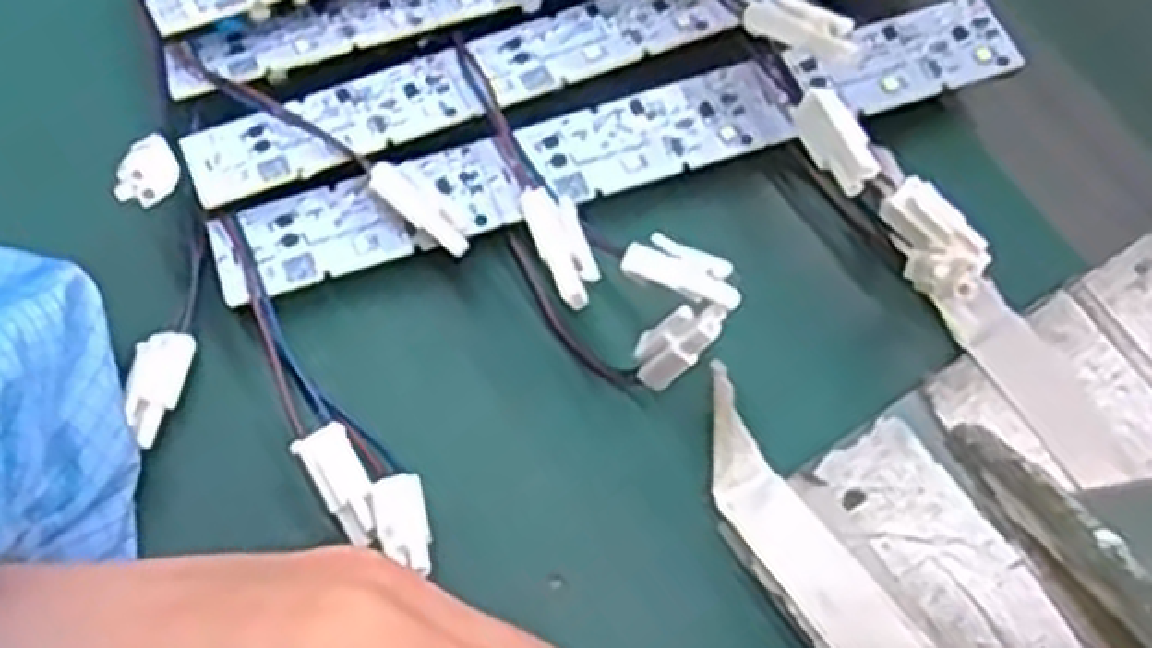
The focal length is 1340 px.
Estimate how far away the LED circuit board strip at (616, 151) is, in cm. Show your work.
Edge pixels: (215, 266), (1005, 31)
Actual size ≈ 19.1 cm
Size in pixels = sqrt((1005 - 215)^2 + (266 - 31)^2) = 824 px
Distance = focal length * actual size / size in pixels = 1340 * 19.1 / 824 = 31.1 cm
